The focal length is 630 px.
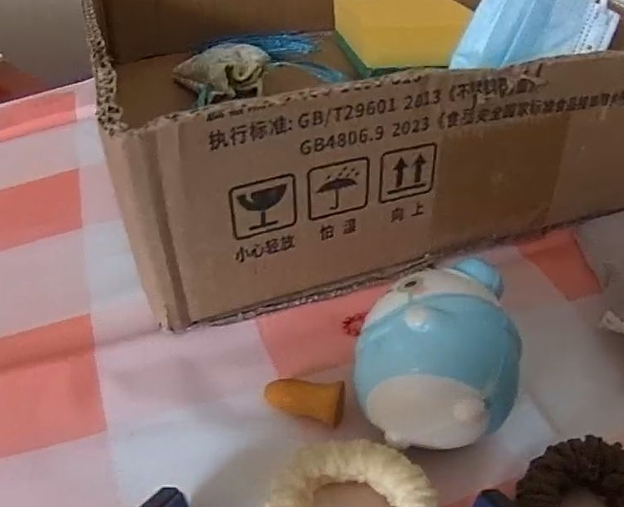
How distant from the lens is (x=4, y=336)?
203mm

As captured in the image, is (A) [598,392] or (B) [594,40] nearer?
(A) [598,392]

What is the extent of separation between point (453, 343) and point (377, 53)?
0.667 ft

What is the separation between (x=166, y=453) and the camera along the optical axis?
16.6 cm

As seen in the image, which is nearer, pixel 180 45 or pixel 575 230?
pixel 575 230

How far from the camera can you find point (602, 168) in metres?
0.23

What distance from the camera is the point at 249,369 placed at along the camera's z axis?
0.19 meters

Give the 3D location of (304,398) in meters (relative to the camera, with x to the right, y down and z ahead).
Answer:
(-0.002, 0.040, 0.171)

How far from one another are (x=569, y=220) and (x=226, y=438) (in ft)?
0.54

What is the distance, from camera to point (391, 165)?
191mm

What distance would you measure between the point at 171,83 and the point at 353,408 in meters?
0.23

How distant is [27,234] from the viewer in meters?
0.25

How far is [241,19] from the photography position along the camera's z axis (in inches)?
15.03

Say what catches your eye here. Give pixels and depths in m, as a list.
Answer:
- checked tablecloth (5,309): 0.214 m
- blue-and-white squeeze toy (435,363): 0.143 m
- brown scrunchie (594,486): 0.141 m
- cardboard box (423,159): 0.194 m
- blue face mask (540,12): 0.244 m
- small cloth sachet (222,71): 0.278 m

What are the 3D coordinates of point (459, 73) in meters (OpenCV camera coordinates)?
(0.043, -0.055, 0.180)

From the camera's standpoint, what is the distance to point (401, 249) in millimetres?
214

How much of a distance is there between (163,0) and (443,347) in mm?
305

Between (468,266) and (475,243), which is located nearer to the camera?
(468,266)
